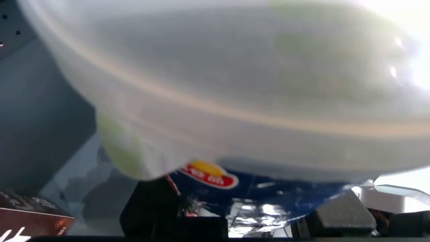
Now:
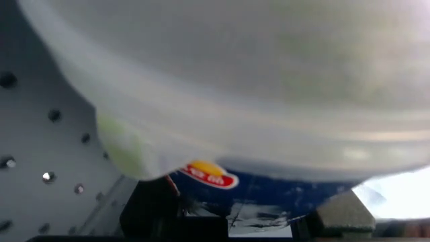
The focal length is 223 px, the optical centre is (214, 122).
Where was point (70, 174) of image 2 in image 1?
out of view
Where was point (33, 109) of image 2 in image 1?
out of view
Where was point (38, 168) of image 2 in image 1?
out of view
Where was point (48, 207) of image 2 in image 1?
out of view
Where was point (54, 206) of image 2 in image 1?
out of view
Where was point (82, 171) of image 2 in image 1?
out of view
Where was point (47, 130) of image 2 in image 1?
out of view
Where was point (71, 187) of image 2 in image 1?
out of view
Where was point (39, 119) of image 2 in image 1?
out of view
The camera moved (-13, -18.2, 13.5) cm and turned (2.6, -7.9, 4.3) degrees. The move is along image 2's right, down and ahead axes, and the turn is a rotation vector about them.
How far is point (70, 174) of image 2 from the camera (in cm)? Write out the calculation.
Match in image 1: out of view, so can't triangulate
Depth ≈ 12.1 cm
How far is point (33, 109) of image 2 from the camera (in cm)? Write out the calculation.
Match in image 1: out of view, so can't triangulate
Depth ≈ 8.8 cm
